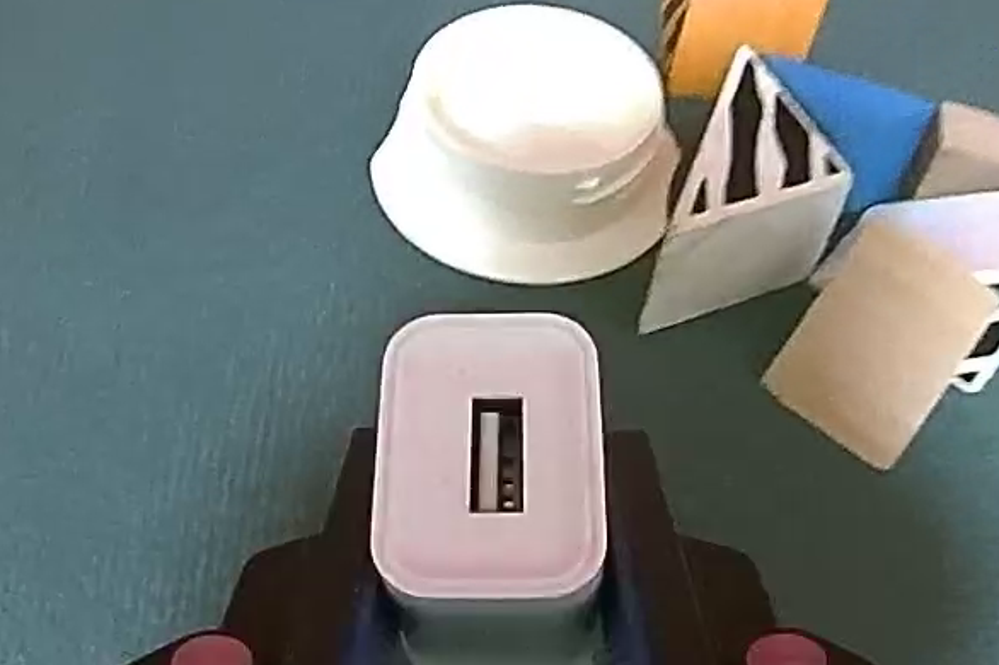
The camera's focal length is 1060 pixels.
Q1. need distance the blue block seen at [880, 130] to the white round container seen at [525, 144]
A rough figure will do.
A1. Estimated: 3 inches.

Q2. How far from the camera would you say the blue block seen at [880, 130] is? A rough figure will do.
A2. Somewhere near 8 inches.

